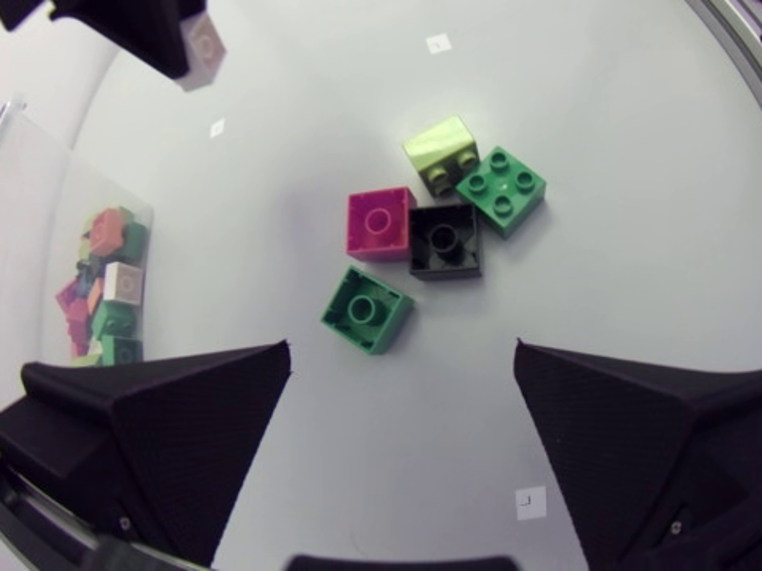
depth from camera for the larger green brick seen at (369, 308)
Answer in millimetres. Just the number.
178
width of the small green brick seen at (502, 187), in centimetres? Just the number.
3
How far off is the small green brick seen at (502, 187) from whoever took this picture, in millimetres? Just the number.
162
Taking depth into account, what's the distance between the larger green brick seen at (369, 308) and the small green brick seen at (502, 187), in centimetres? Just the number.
9
